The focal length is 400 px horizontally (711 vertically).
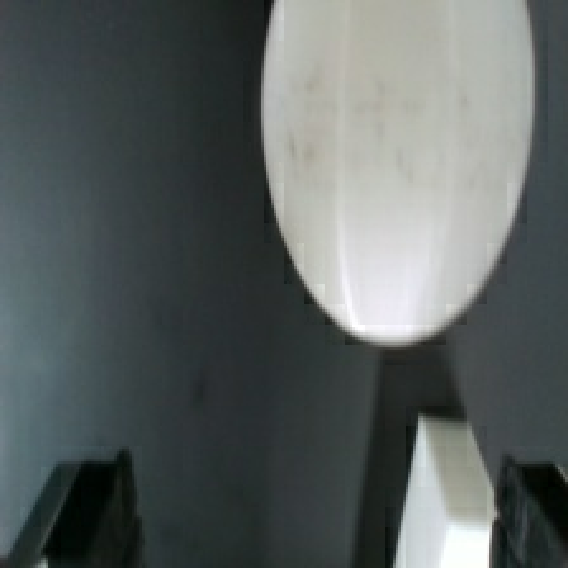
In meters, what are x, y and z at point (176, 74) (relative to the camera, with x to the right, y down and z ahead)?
(-0.034, -0.035, 0.121)

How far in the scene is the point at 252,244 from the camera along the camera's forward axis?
13.6cm

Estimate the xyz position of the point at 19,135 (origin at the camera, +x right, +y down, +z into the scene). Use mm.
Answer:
(-83, -25, 124)

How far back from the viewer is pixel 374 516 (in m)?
0.170

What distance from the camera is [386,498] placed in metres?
0.168

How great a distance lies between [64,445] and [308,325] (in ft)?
0.319

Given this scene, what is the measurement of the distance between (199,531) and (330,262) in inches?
4.67

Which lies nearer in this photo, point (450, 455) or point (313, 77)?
point (313, 77)

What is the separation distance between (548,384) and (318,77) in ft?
0.444

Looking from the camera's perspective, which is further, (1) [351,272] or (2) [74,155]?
(2) [74,155]

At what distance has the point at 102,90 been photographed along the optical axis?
0.398 feet

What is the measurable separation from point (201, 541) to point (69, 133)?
0.341 ft

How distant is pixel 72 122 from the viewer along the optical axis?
0.405 feet

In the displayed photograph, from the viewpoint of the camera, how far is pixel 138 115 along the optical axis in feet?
0.405

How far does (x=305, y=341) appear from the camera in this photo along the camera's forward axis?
0.482 feet

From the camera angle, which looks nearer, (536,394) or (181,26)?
(181,26)

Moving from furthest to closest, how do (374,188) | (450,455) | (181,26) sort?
(450,455)
(181,26)
(374,188)

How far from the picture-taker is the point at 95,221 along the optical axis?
0.132m

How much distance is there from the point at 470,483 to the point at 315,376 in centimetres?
5.7

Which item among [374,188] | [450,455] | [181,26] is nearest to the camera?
[374,188]

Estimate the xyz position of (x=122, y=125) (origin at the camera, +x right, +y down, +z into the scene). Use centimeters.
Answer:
(-5.1, -2.7, 12.4)

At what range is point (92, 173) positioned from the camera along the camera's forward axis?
0.419ft

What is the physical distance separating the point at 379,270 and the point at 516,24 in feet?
0.110
